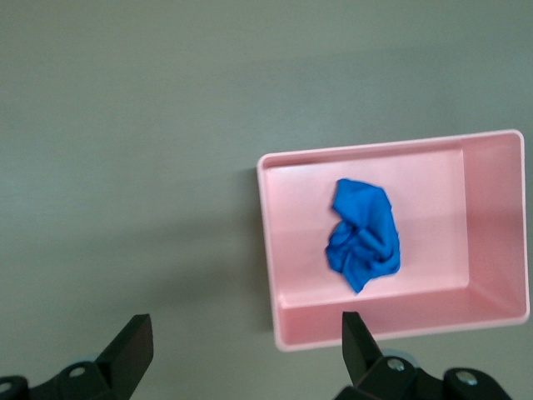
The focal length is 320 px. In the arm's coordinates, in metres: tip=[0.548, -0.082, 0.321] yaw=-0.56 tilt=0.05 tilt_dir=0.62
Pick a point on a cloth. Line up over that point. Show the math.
Cloth: pixel (363, 236)
Where the gripper would land: (255, 226)
Error right in the picture ≈ 0.148 m
Error up in the picture ≈ -0.010 m
Picture right, in the arm's axes = (cos(yaw), sin(yaw)) = (cos(-0.56), sin(-0.56)) = (0.847, -0.531)
Picture up, in the arm's axes = (-sin(yaw), cos(yaw)) = (0.531, 0.847)
Move = error right × picture right + error up × picture up = 0.148 × (0.847, -0.531) + (-0.010) × (0.531, 0.847) = (0.120, -0.087) m
Target = tip + move = (0.548, -0.082) + (0.120, -0.087) = (0.668, -0.169) m
Length of the move = √(0.120² + (-0.087)²) = 0.148 m
Lined up to begin with (within 0.02 m)? 0.148 ≥ 0.02, so no
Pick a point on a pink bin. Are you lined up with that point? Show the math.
Pink bin: pixel (269, 250)
Where the gripper would land: (255, 226)
Error right in the picture ≈ 0.018 m
Error up in the picture ≈ -0.018 m
Picture right, in the arm's axes = (cos(yaw), sin(yaw)) = (cos(-0.56), sin(-0.56)) = (0.847, -0.531)
Picture up, in the arm's axes = (-sin(yaw), cos(yaw)) = (0.531, 0.847)
Move = error right × picture right + error up × picture up = 0.018 × (0.847, -0.531) + (-0.018) × (0.531, 0.847) = (0.006, -0.025) m
Target = tip + move = (0.548, -0.082) + (0.006, -0.025) = (0.554, -0.107) m
Length of the move = √(0.006² + (-0.025)²) = 0.026 m
Lined up (within 0.02 m)? 0.026 ≥ 0.02, so no
